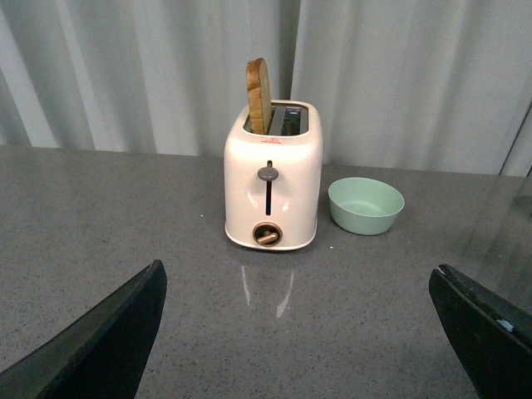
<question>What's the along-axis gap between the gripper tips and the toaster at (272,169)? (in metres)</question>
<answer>0.273 m.</answer>
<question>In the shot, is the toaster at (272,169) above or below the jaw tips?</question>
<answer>Above.</answer>
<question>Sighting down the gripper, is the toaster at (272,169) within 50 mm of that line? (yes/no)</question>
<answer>No.</answer>
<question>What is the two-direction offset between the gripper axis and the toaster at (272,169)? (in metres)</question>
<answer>Left: 0.001 m; down: 0.087 m.</answer>
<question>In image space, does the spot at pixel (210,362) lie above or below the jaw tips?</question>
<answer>Below.</answer>
